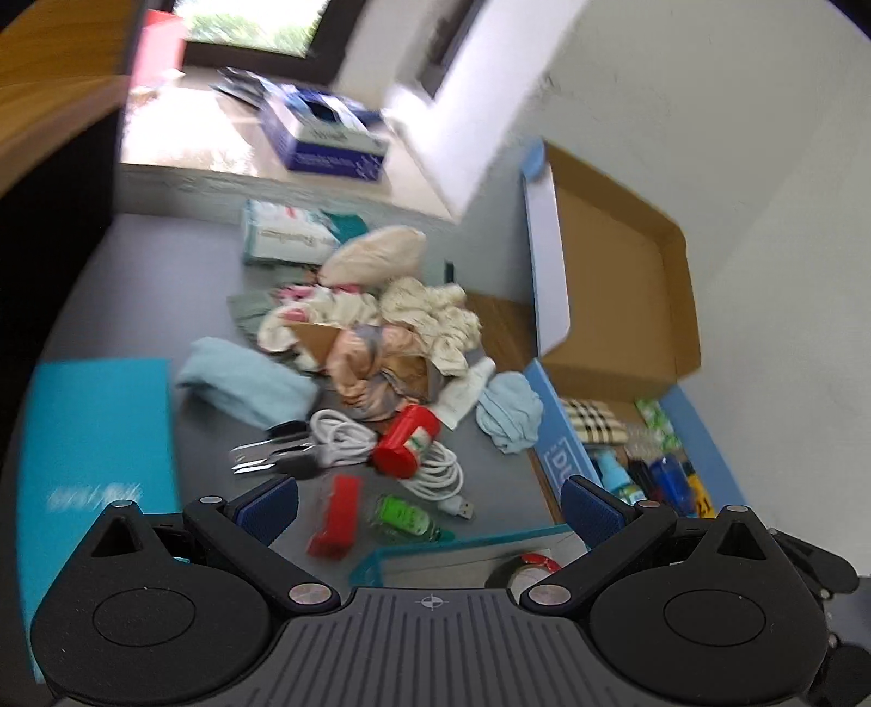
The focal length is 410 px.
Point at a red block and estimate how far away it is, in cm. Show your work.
Position in the image: (338, 517)
Opposite edges: (324, 512), (358, 525)
Apparent span = √((358 - 324)² + (525 - 512)²) = 36 px
Real span ≈ 1.9 cm
Distance from the camera = focal length × real span / apparent span = 410 × 1.9 / 36 = 21.6 cm
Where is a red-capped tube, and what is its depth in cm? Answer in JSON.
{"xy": [405, 440], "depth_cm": 24.0}
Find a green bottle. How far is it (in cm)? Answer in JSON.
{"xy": [403, 513], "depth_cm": 24.3}
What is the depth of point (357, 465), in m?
0.267
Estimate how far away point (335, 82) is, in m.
0.951
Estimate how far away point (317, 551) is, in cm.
20.8
